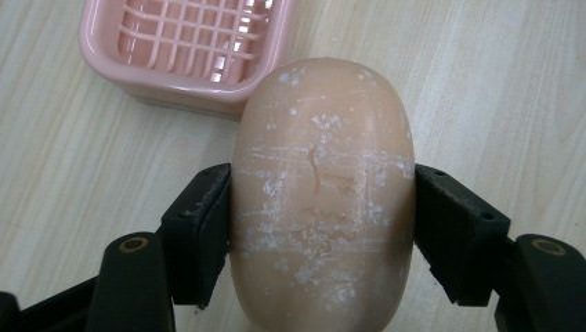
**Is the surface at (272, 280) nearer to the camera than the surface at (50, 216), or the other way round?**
surface at (272, 280)

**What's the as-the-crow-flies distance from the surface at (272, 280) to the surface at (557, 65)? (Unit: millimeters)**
188

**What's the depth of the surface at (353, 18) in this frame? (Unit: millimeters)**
159

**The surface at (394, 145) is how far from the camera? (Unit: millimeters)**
81

